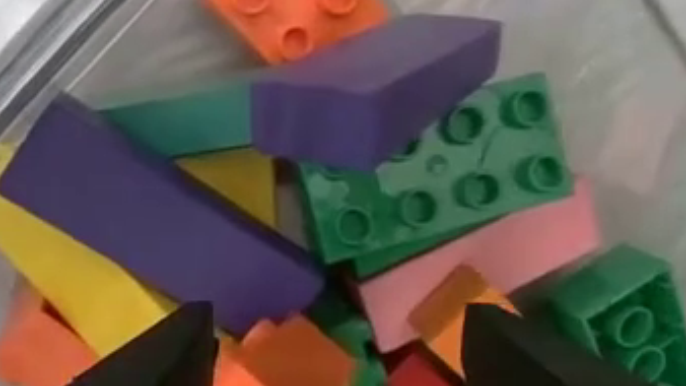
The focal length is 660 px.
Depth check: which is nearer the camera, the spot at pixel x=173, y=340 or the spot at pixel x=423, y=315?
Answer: the spot at pixel x=173, y=340
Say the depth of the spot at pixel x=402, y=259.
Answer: 0.188 m
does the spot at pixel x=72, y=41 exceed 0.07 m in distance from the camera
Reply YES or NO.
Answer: YES
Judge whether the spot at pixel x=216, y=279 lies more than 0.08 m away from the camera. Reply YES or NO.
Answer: YES
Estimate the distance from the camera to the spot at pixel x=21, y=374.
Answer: 0.159 m
